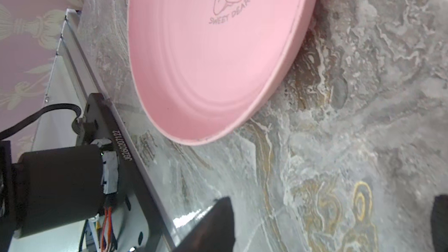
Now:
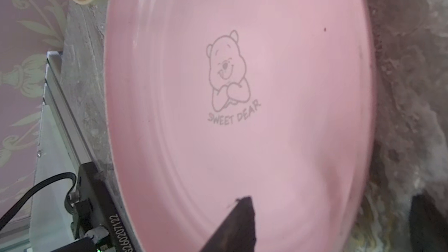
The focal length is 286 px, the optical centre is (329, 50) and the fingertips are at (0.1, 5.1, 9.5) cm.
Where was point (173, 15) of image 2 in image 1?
out of view
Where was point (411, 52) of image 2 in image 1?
out of view
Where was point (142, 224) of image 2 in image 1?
[151, 106]
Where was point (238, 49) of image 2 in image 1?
out of view
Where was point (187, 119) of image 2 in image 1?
[191, 27]
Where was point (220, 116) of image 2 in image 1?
[218, 17]
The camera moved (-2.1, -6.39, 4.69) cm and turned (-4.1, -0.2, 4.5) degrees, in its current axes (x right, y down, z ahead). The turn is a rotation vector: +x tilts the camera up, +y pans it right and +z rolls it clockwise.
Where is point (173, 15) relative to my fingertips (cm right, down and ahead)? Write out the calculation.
In image 1: out of view, so can't triangulate
Estimated depth ~ 17.6 cm
Right of the camera ~ -9.6 cm
Down from the camera ~ -2.0 cm
From the fingertips = (right, down, depth) - fingertips = (-9.6, -2.0, 17.6) - (0.1, 5.1, 9.5) = (-9.7, -7.1, 8.1) cm
Would the fingertips close on that exact spot? no
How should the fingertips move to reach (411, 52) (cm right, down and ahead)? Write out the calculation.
In image 1: out of view, so can't triangulate
Estimated depth ~ 10.0 cm
Right of the camera = (x - centre x) * depth / focal length = (411 - 329) * 10.0 / 286 = 2.9 cm
Down from the camera = (y - centre y) * depth / focal length = (52 - 50) * 10.0 / 286 = 0.1 cm
From the fingertips = (right, down, depth) - fingertips = (2.9, 0.1, 10.0) - (0.1, 5.1, 9.5) = (2.8, -5.0, 0.5) cm
Would the fingertips close on that exact spot? no
